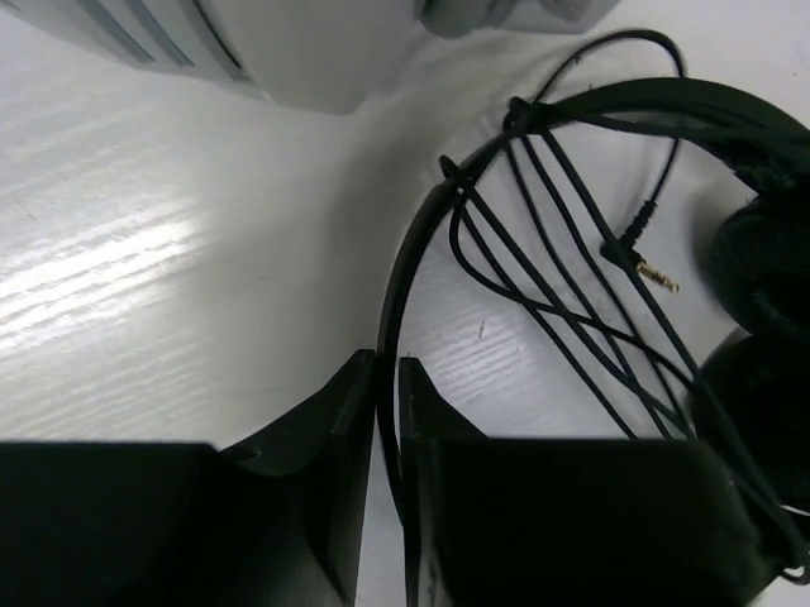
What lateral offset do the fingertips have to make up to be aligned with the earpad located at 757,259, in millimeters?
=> 110 mm right.
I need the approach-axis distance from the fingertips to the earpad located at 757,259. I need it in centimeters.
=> 2.3 cm.
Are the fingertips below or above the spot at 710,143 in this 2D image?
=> Below.
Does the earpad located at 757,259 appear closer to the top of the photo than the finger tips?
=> Yes.
